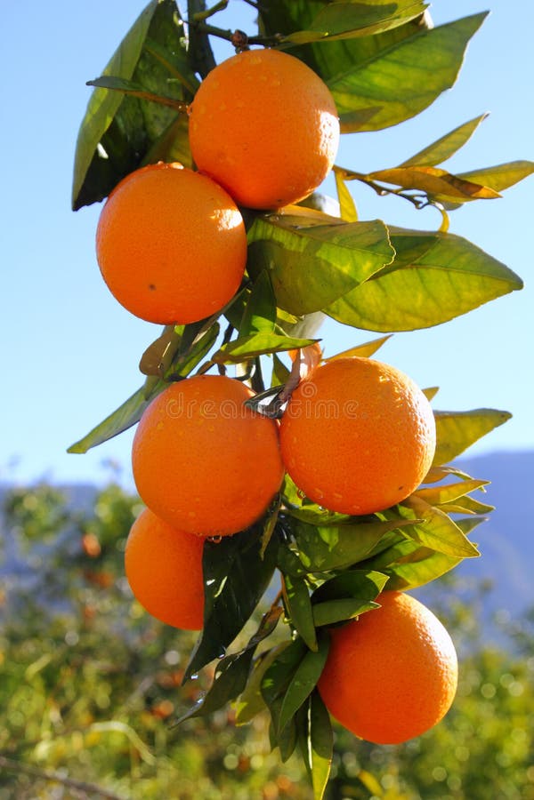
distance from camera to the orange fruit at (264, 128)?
56.9 centimetres
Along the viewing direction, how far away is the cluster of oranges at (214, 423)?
56.3 centimetres
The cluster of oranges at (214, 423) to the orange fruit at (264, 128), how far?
14.3 centimetres
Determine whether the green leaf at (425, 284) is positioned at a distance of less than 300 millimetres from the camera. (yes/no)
no
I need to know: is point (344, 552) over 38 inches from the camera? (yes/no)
no
